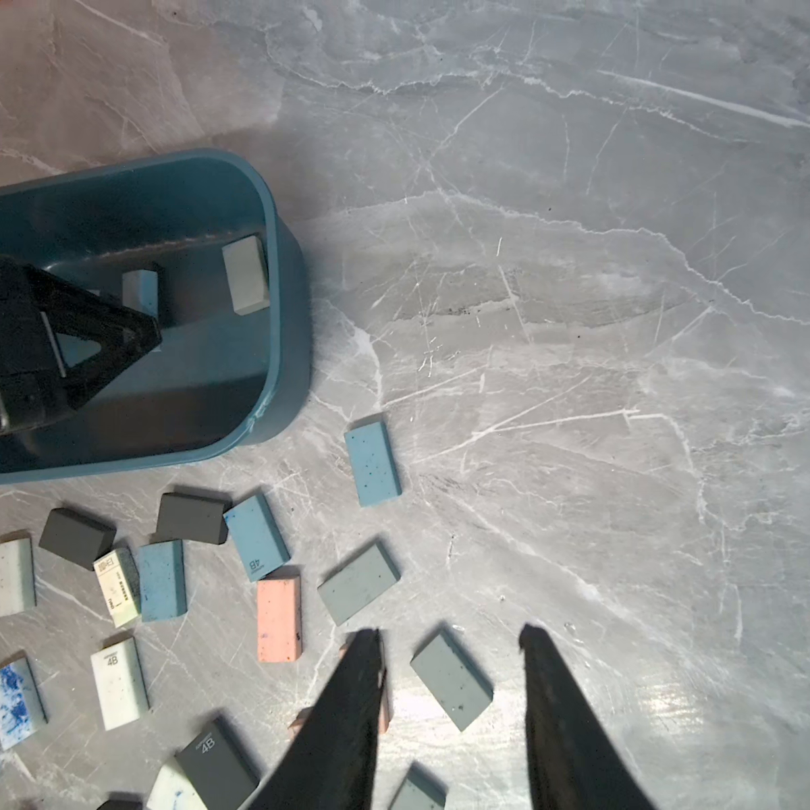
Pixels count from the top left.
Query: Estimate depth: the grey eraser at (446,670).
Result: 26.0 cm from the camera.
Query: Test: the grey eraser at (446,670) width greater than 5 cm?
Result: no
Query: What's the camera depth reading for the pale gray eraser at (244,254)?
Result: Looks like 30.5 cm.
